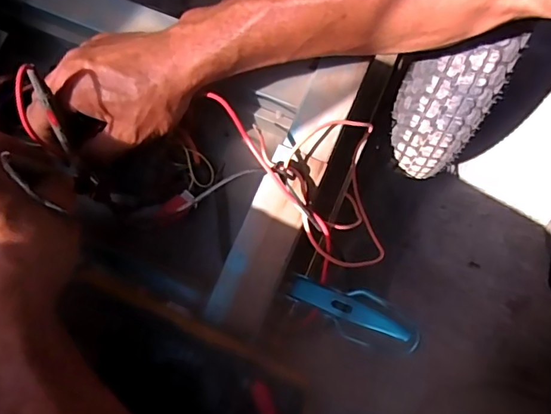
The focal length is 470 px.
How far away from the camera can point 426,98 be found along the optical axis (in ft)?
1.34

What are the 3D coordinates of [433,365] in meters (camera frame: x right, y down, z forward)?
(0.201, 0.201, 0.600)

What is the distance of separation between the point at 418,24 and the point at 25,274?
0.903ft

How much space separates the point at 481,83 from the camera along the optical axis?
1.251 ft

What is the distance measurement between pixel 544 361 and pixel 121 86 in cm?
56.5

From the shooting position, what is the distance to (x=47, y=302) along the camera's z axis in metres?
0.25

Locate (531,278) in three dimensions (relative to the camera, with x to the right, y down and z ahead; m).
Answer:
(0.333, 0.094, 0.608)

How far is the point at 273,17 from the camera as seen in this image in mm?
311

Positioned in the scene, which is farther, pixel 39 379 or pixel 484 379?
pixel 484 379

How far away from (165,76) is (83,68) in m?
0.06

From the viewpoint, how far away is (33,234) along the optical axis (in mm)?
254

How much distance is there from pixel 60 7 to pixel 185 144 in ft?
0.59

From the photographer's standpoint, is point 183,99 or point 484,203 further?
point 484,203

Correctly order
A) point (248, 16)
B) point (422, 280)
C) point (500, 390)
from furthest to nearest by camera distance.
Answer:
point (422, 280) → point (500, 390) → point (248, 16)

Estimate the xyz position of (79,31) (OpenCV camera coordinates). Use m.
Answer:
(-0.185, -0.165, 0.444)

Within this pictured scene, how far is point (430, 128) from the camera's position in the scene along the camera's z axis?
1.413ft

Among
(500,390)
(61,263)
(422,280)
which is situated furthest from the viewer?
(422,280)

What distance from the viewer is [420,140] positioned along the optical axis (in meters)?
0.45

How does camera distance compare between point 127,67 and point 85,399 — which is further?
point 127,67

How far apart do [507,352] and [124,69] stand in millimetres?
543

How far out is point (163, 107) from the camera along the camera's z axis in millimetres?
342

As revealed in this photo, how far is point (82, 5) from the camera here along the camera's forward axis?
437 mm
